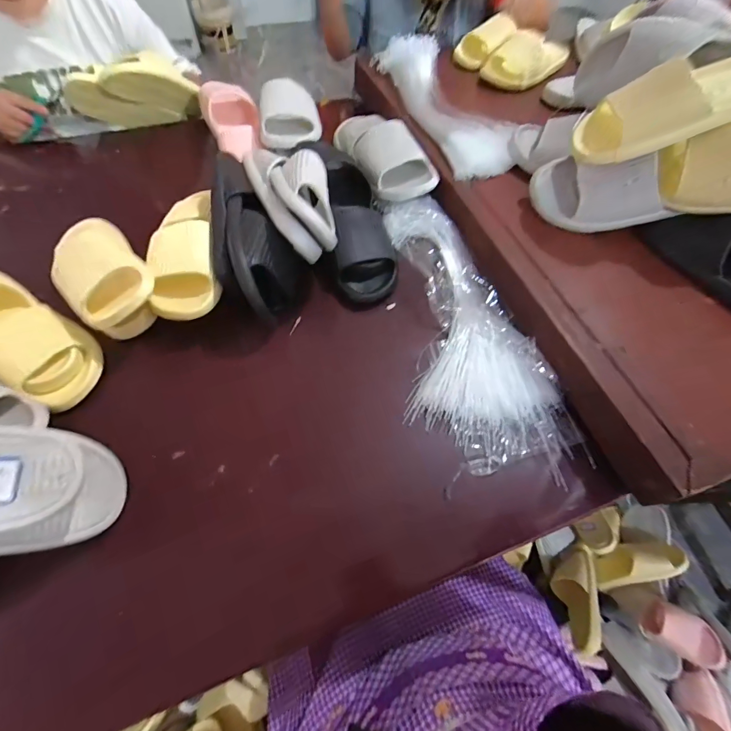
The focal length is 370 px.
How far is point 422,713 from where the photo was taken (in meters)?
0.365

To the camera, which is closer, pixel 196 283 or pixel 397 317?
pixel 196 283

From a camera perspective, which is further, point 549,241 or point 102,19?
point 102,19

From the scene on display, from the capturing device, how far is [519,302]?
53.3 cm

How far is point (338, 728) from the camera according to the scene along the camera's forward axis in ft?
1.389

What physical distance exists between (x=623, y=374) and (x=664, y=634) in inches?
33.48

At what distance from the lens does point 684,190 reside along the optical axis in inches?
21.93

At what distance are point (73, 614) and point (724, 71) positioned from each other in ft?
3.409

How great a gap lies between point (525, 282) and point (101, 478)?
0.566 metres

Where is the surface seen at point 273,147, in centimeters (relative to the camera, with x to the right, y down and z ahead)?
(-16.7, -39.5, 67.1)

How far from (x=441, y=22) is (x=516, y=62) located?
343 mm

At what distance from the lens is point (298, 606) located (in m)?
0.550

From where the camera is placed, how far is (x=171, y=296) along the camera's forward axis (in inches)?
19.62

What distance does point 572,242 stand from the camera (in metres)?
0.573

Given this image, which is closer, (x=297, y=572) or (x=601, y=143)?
(x=601, y=143)

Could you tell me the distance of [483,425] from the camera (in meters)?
0.470

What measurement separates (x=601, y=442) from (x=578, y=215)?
333mm

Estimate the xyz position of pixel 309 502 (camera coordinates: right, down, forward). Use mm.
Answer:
(-89, 217, 585)

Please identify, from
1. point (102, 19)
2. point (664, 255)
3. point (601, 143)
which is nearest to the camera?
point (601, 143)

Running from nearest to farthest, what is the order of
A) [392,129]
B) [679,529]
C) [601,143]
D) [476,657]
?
[476,657] → [601,143] → [392,129] → [679,529]

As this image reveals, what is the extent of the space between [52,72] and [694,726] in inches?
78.90

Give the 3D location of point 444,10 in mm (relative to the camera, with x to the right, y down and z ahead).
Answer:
(201, -906, 942)

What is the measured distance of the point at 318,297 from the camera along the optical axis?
0.570 meters
